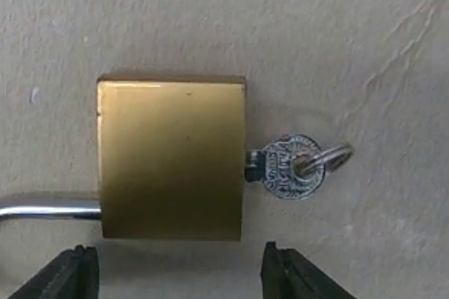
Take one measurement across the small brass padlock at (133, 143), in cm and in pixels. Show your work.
Physical size ≈ 3.7 cm
Opposite edges: (114, 76), (160, 238)
Size in the image = √((160 − 114)² + (238 − 76)²) = 168 px
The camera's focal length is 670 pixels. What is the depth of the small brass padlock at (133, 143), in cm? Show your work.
Depth = focal length × physical size ÷ size in the image = 670 × 3.7 ÷ 168 = 14.8 cm
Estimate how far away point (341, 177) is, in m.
0.158
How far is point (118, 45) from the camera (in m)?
0.146
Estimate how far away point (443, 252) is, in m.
0.166
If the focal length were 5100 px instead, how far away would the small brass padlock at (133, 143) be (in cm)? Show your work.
Depth = focal length × physical size ÷ size in the image = 5100 × 3.7 ÷ 168 = 112.3 cm
